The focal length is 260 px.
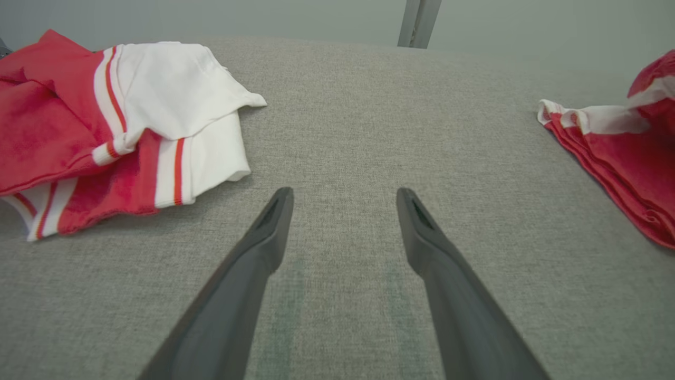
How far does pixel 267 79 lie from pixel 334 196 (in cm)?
15.1

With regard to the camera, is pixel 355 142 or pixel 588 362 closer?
pixel 588 362

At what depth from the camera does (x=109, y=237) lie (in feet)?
0.430

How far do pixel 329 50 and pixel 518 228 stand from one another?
27.0cm

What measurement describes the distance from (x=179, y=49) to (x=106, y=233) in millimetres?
154

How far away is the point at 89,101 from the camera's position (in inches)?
6.49

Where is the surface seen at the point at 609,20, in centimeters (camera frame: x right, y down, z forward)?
(66.3, -39.8, 57.7)

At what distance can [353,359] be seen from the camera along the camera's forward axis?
0.110 metres

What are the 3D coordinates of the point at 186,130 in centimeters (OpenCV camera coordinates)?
(-10.2, -3.6, 17.2)

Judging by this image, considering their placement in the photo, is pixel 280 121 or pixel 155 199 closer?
pixel 155 199

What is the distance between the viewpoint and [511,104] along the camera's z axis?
244 millimetres

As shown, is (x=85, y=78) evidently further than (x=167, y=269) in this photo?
Yes

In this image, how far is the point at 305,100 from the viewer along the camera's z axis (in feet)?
0.726

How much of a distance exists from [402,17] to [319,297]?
0.647m

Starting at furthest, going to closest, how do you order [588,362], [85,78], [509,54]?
[509,54] → [85,78] → [588,362]

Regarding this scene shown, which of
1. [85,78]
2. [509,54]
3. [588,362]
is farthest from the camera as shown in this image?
[509,54]

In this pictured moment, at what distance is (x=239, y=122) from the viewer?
18.7 cm

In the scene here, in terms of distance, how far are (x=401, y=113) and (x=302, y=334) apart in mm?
180

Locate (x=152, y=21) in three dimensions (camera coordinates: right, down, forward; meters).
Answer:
(-0.416, -0.365, 0.552)

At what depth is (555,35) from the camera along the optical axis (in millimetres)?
605

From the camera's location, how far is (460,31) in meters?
0.601

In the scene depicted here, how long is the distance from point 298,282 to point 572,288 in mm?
147

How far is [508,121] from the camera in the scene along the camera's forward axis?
8.79 inches
